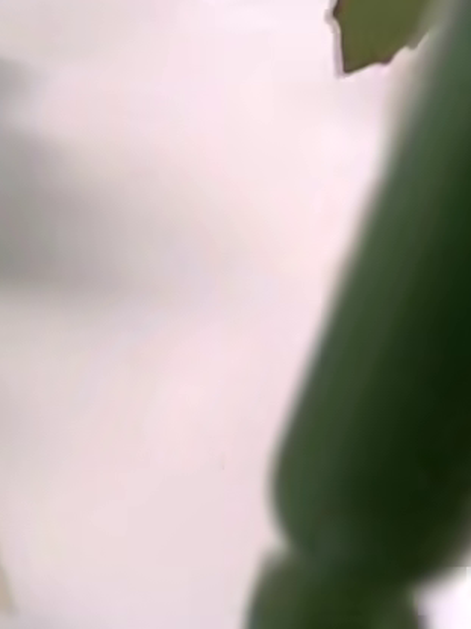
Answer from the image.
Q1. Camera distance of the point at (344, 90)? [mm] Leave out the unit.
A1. 259

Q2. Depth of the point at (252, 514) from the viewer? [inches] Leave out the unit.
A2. 9.3

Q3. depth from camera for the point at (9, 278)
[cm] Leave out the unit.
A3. 26.4

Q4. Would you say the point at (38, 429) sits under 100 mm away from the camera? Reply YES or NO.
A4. NO

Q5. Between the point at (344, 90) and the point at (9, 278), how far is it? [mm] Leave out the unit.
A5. 164

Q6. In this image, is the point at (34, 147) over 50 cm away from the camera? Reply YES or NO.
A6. NO

